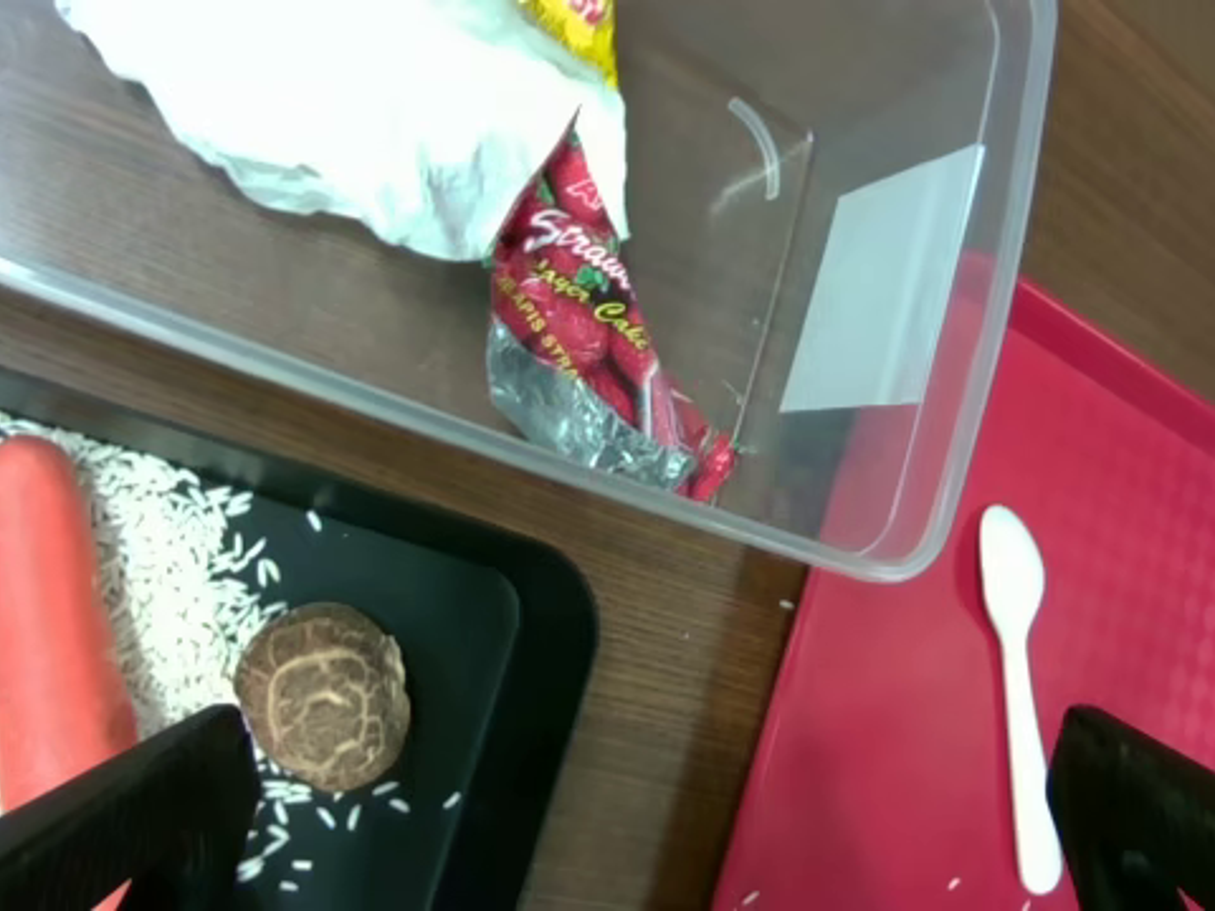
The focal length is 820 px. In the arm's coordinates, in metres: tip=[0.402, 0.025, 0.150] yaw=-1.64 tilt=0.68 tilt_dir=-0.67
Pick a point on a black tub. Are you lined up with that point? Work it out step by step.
Black tub: pixel (484, 636)
Going straight down, the gripper lands at: (425, 614)
Gap right in the image ≈ 0.018 m
Gap up in the image ≈ -0.007 m
Image right, in the arm's axes = (cos(yaw), sin(yaw)) = (cos(-1.64), sin(-1.64)) = (-0.069, -0.998)
Image up, in the arm's axes = (-sin(yaw), cos(yaw)) = (0.998, -0.069)
Move = gap right × image right + gap up × image up = 0.018 × (-0.069, -0.998) + (-0.007) × (0.998, -0.069) = (-0.008, -0.017) m
New position = tip + move = (0.402, 0.025) + (-0.008, -0.017) = (0.394, 0.008) m
Length of the move = √((-0.008)² + (-0.017)²) = 0.019 m
Lined up (within 0.02 m)? 0.019 < 0.02, so yes
